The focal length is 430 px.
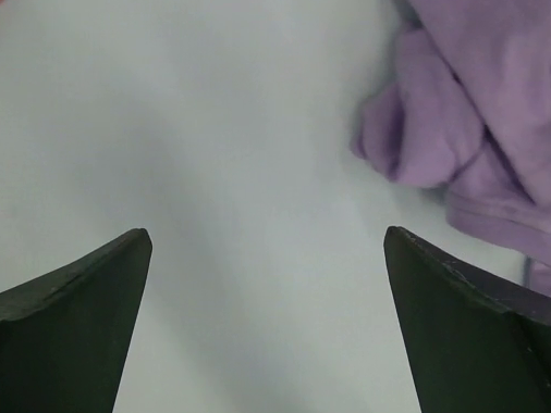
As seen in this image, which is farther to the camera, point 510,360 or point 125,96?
point 125,96

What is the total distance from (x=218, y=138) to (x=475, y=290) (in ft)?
0.861

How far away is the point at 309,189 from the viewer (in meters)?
0.331

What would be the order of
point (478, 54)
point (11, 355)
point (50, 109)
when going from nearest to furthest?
1. point (11, 355)
2. point (478, 54)
3. point (50, 109)

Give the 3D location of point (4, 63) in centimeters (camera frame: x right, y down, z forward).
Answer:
(-21.4, -11.3, 32.3)

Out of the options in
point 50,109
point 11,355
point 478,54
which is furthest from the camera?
point 50,109

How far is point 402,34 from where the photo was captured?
30.5 cm

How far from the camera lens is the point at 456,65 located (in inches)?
10.92

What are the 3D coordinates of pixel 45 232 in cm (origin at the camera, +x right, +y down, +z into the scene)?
(-19.0, 2.1, 34.7)

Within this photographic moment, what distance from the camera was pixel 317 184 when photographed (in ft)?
1.082

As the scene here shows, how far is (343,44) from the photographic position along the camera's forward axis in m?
0.311

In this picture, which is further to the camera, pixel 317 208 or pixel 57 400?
pixel 317 208

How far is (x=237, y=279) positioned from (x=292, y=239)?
0.184ft

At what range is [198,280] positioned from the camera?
0.349m

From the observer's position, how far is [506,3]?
0.279 metres

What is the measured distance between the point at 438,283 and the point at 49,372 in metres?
0.087

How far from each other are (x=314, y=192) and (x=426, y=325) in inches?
8.77

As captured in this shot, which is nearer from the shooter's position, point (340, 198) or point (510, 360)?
point (510, 360)

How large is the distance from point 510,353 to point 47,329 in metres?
0.085

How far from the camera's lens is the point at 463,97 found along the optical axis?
0.278m

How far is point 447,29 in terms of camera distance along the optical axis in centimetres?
28.3

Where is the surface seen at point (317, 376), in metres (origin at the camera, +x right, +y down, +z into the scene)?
(0.035, 0.142, 0.362)

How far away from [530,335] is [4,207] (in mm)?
383
